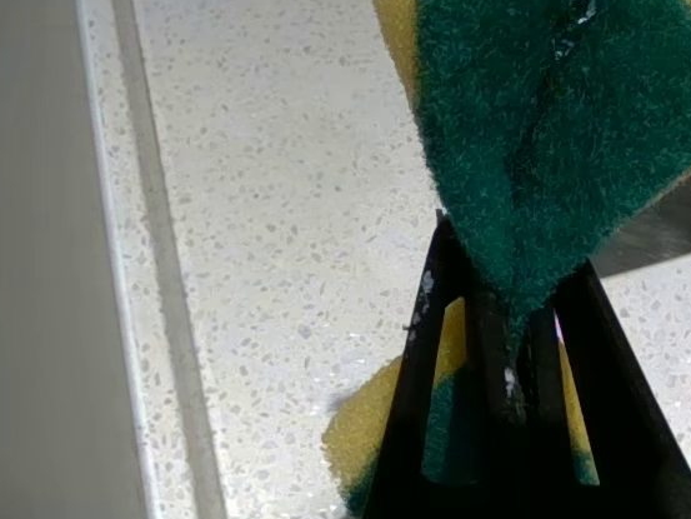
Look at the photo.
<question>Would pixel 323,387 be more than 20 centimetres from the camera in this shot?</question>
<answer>Yes.</answer>
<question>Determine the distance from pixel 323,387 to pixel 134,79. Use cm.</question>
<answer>16.4 centimetres.</answer>
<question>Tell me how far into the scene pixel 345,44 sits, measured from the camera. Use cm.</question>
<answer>39.7 centimetres.</answer>
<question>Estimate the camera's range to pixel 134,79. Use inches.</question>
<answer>14.7 inches.</answer>
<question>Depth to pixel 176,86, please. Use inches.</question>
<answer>15.6 inches.</answer>
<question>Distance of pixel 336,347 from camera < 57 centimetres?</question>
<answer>Yes.</answer>
